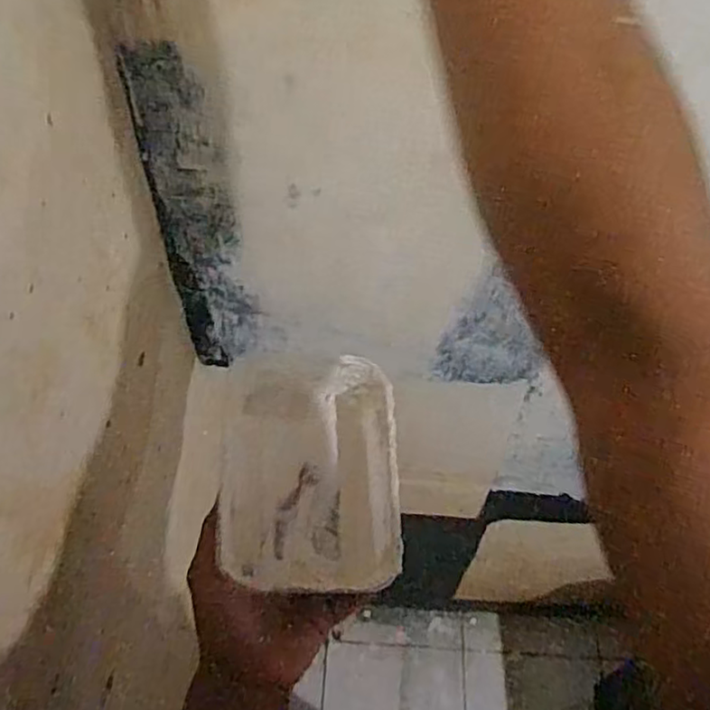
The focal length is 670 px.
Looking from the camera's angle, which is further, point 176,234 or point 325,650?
point 325,650

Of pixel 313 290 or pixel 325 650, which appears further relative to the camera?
pixel 325 650

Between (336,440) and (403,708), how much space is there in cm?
107.6

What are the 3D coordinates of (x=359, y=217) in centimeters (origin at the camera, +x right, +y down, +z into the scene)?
(0.4, -12.3, 59.9)

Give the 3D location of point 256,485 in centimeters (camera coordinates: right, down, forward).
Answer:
(-7.0, 9.4, 48.1)

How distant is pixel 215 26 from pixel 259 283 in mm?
257

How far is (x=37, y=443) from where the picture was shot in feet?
1.35

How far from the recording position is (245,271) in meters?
0.66

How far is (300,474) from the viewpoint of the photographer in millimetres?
493

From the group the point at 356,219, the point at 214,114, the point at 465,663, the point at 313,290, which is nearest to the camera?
the point at 214,114

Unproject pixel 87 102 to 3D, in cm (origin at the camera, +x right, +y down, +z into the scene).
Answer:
(-17.9, -16.9, 44.7)

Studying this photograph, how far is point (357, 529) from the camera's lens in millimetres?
468

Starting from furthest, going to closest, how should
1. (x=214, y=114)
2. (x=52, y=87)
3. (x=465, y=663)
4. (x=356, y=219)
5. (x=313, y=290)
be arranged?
(x=465, y=663) > (x=313, y=290) > (x=356, y=219) > (x=214, y=114) > (x=52, y=87)

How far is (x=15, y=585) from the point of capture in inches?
15.23

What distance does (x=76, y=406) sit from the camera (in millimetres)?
461

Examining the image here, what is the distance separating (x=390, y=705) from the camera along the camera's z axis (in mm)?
1364

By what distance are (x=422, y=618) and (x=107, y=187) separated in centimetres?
121.2

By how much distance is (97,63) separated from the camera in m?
0.45

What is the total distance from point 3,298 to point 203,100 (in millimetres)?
235

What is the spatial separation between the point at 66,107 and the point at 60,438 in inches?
8.30

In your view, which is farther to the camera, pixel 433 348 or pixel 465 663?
pixel 465 663

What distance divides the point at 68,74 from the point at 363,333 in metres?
0.40

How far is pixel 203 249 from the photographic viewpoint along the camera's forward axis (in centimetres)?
63.9
